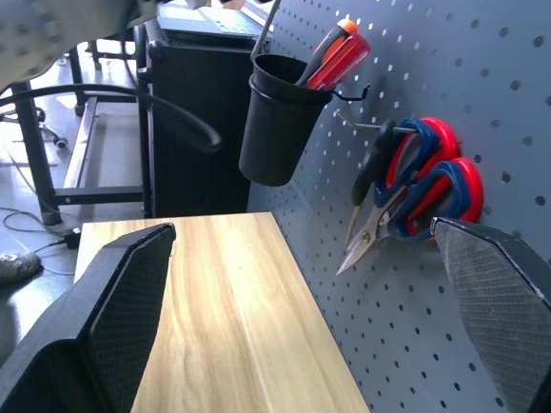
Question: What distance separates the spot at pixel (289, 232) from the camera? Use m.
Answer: Approx. 0.566m

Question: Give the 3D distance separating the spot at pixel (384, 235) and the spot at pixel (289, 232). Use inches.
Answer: Approx. 11.0in

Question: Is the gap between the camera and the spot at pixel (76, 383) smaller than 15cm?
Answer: Yes

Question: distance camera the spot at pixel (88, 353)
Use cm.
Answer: Approx. 6.1cm

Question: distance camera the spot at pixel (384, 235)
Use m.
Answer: Approx. 0.293m

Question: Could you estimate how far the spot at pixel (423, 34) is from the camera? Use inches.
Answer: Approx. 10.8in

